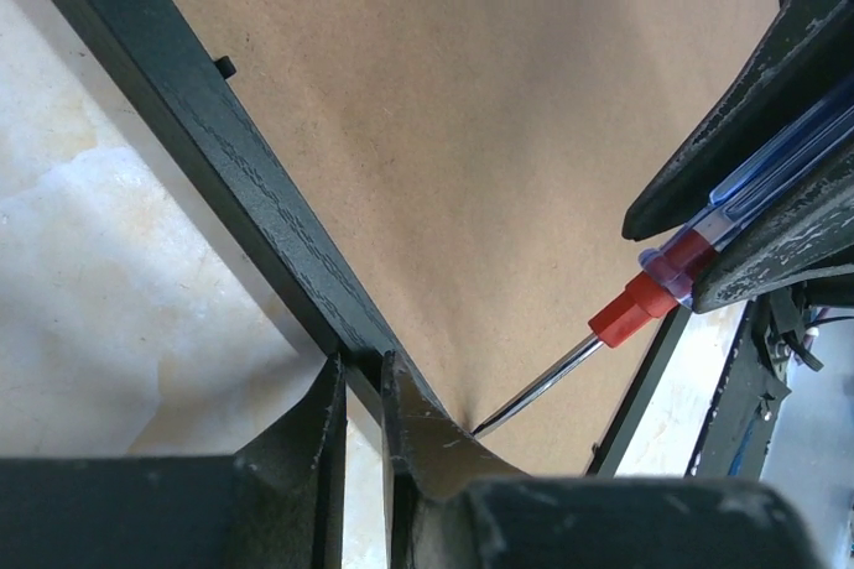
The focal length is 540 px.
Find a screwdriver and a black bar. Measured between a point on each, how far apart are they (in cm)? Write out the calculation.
Screwdriver: pixel (791, 154), depth ≈ 12.1 cm
Black bar: pixel (135, 34), depth ≈ 10.5 cm
Offset in the image plane ≈ 14.5 cm
Depth offset = 12.1 − 10.5 = 1.6 cm
Straight-line distance = √(offset in the image plane² + depth offset²) = √(14.5² + 1.6²) = 14.6 cm
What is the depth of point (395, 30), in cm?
15.3
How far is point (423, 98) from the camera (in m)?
0.162
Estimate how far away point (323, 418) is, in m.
0.096
